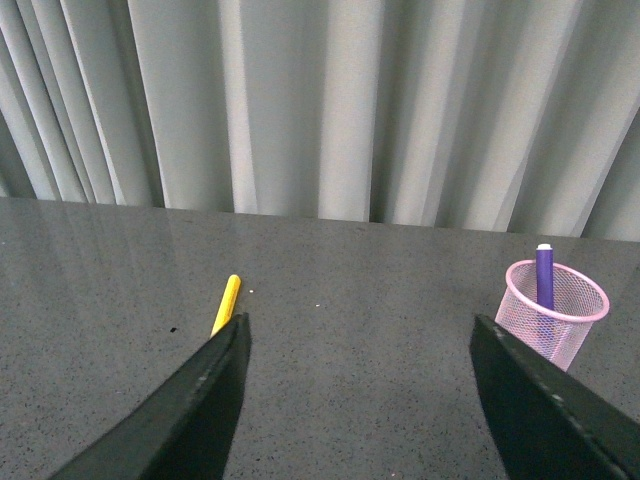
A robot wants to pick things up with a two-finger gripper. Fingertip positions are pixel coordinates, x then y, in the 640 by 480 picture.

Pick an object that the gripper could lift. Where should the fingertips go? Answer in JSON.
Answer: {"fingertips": [[507, 327], [606, 336]]}

